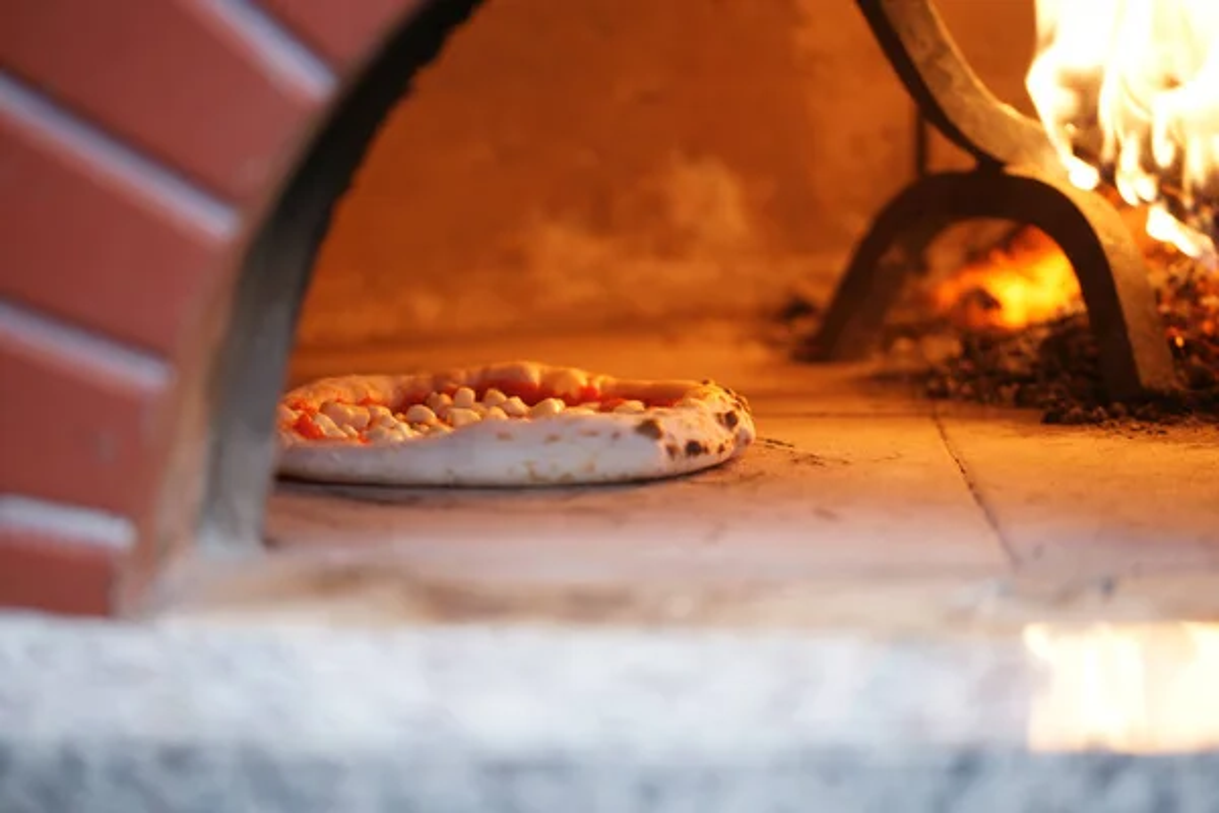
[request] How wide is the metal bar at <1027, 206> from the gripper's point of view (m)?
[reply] 0.22
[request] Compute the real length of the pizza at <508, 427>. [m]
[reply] 0.29
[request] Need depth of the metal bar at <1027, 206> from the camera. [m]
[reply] 1.75
